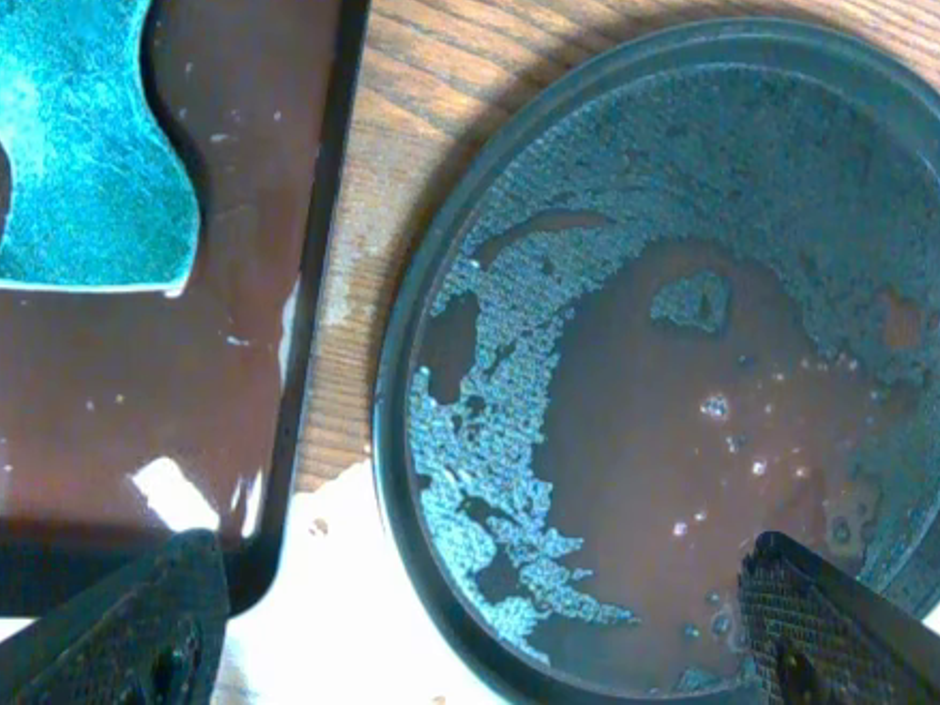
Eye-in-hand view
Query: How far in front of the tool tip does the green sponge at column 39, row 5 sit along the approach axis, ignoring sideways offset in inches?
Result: ~7.0 inches.
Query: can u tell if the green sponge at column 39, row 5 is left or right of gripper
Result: Left.
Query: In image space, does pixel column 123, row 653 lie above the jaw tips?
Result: No.
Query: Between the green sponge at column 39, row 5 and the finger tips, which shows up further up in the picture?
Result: The green sponge at column 39, row 5.
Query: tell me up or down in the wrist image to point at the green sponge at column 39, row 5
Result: Up.
